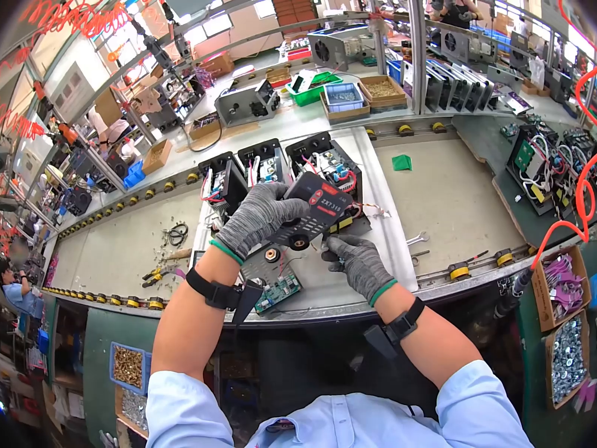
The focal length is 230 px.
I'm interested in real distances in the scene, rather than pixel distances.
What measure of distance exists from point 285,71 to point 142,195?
50.33 inches

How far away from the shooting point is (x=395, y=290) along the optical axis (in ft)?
1.109

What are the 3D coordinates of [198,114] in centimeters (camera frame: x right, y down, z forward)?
(-74.1, -80.2, 143.6)

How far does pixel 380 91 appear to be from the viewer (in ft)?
2.582

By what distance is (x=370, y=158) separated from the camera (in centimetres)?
65.4

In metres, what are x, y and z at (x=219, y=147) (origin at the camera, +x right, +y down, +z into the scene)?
(-0.346, -0.332, 0.921)

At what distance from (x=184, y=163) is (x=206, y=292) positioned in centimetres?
85.0

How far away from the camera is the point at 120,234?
95.5 centimetres

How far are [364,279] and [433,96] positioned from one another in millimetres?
796

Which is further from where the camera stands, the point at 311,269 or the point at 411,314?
the point at 311,269

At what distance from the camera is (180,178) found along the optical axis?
37.02 inches

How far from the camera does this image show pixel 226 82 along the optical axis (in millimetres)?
1537

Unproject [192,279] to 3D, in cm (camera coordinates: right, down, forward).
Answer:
(-14.8, 7.8, 29.0)

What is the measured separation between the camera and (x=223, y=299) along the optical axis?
301 mm

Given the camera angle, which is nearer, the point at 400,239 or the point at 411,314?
the point at 411,314

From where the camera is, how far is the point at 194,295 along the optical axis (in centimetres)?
27.9

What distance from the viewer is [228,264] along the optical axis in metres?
0.308

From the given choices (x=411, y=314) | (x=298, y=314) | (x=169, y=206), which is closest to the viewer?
(x=411, y=314)

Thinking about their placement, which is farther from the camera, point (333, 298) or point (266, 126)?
point (266, 126)

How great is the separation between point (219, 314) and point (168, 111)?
1.417 metres

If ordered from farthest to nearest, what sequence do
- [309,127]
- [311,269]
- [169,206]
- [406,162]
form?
1. [169,206]
2. [309,127]
3. [406,162]
4. [311,269]

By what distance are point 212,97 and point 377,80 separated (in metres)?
1.223

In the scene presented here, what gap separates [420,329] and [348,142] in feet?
1.984
